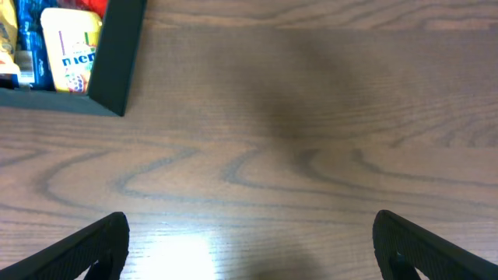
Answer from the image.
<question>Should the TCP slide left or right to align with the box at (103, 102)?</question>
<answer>For the box at (103, 102), it's left.</answer>
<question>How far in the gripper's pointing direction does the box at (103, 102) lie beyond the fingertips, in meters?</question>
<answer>Something like 0.202 meters.</answer>
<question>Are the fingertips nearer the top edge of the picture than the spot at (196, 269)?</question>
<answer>Yes.</answer>
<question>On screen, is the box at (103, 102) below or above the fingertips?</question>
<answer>In the photo, the box at (103, 102) is above the fingertips.</answer>
